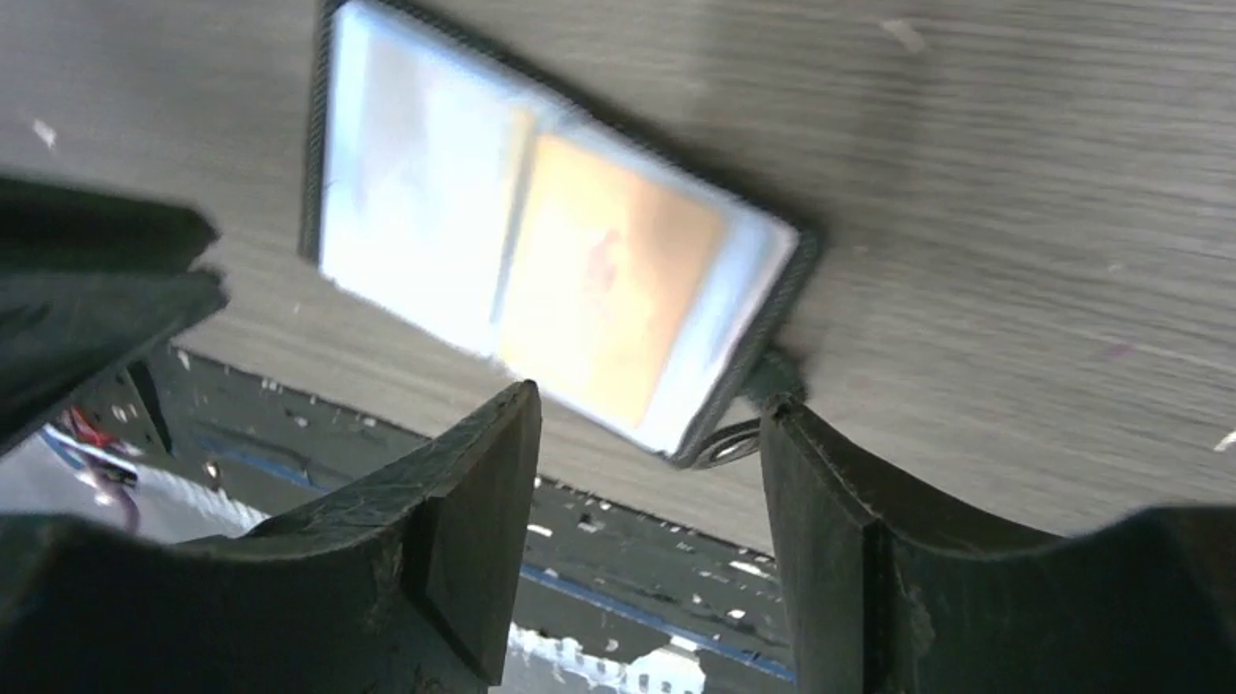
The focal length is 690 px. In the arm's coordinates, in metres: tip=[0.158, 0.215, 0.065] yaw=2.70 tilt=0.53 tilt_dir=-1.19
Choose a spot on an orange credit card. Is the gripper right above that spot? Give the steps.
Orange credit card: pixel (621, 237)
Spot straight below the gripper: (718, 309)
Gap right in the image ≈ -0.029 m
Gap up in the image ≈ 0.017 m
Image right, in the arm's axes = (cos(yaw), sin(yaw)) = (cos(2.70), sin(2.70)) = (-0.904, 0.427)
Image up, in the arm's axes = (-sin(yaw), cos(yaw)) = (-0.427, -0.904)
Move = gap right · image right + gap up · image up = -0.029 · (-0.904, 0.427) + 0.017 · (-0.427, -0.904) = (0.019, -0.028) m
Goal = tip + move = (0.158, 0.215) + (0.019, -0.028) = (0.177, 0.187) m
Distance to move = √(0.019² + (-0.028)²) = 0.034 m
Lined up (within 0.02 m)? 0.034 ≥ 0.02, so no
